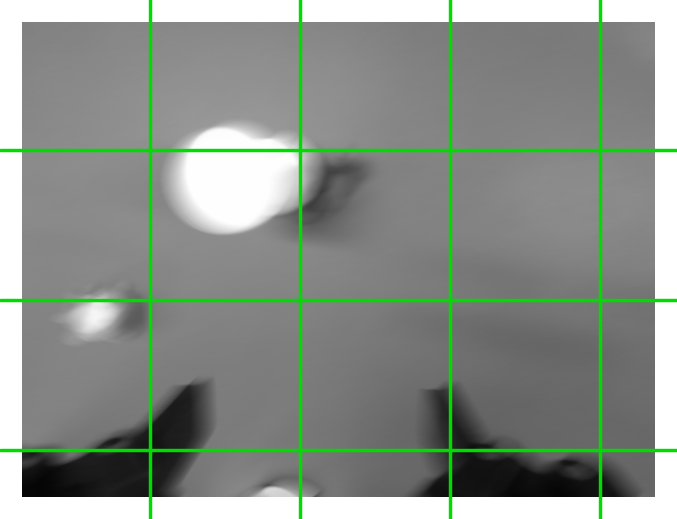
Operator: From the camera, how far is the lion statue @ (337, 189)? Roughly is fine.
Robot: 23 inches.
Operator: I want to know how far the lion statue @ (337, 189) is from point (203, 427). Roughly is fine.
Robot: 18 inches.
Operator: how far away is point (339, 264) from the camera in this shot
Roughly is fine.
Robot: 26 inches.
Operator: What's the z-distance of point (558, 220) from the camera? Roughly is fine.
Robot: 24 inches.
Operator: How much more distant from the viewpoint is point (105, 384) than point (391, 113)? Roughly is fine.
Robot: 5 inches.
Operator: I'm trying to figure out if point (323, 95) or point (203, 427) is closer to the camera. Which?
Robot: Point (203, 427).
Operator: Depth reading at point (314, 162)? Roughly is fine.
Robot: 25 inches.
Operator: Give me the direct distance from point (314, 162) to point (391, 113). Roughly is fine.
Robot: 6 inches.
